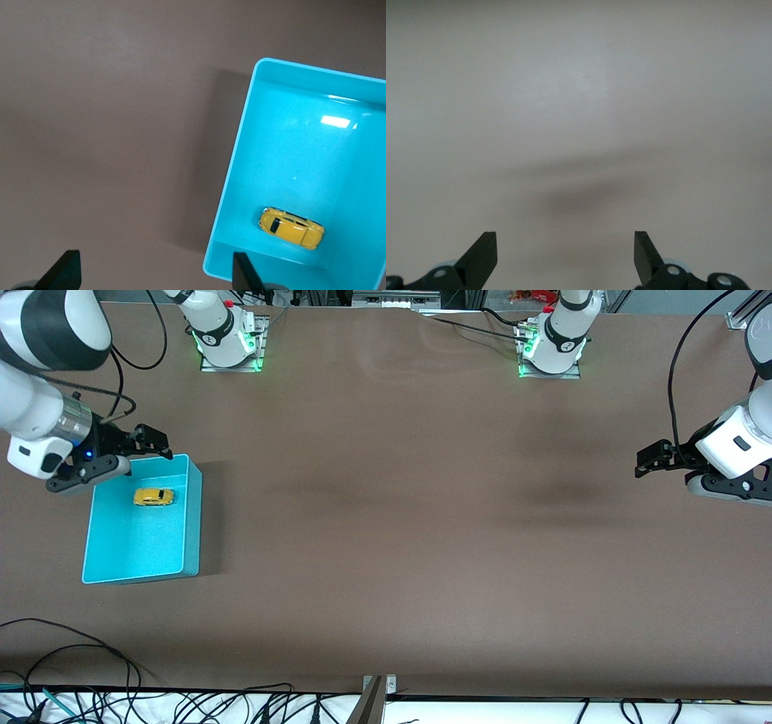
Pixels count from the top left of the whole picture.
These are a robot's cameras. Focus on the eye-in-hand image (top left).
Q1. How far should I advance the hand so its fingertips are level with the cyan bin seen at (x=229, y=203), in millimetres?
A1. 295 millimetres forward.

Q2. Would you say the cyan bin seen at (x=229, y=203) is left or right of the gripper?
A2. Right for the cyan bin seen at (x=229, y=203).

